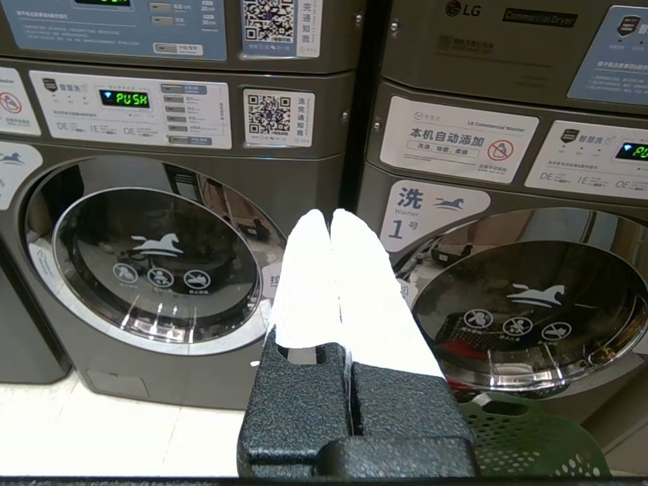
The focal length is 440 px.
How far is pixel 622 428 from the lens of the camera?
1.12 metres

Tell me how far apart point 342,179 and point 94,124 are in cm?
40.7

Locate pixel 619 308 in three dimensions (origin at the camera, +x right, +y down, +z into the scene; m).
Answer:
(0.527, 0.116, 0.823)

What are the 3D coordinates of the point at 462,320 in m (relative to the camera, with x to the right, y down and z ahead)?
(0.267, 0.151, 0.879)

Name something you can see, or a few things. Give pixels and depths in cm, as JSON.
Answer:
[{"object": "green laundry basket", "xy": [526, 439], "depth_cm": 107.7}]

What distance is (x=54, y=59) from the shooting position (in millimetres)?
563

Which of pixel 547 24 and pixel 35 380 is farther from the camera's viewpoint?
pixel 35 380

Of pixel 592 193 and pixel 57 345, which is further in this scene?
pixel 57 345

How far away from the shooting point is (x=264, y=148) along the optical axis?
0.67 m

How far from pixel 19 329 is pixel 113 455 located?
16.28 inches

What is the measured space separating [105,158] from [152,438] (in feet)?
2.77

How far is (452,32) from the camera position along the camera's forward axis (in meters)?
0.52

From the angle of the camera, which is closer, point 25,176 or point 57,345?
point 25,176

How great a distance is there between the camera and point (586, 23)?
1.643 feet

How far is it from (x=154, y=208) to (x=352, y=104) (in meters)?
0.38

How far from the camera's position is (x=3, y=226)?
2.606 ft

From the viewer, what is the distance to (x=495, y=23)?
0.51 meters

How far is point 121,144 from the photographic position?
65.3cm
